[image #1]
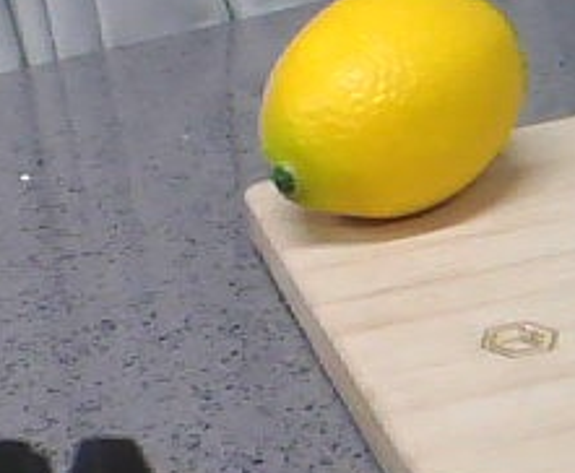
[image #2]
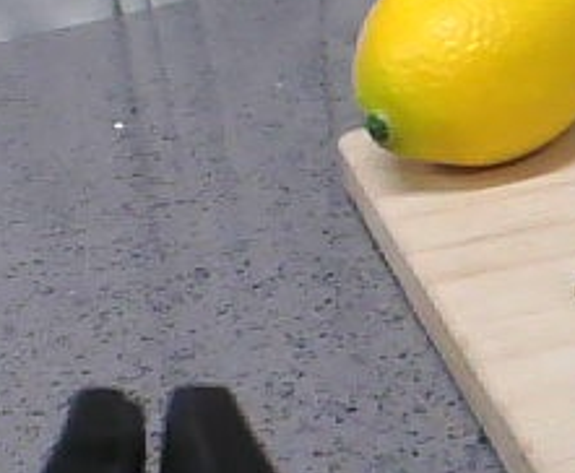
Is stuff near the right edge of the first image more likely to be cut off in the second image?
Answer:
yes
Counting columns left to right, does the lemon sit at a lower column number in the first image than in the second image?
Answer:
yes
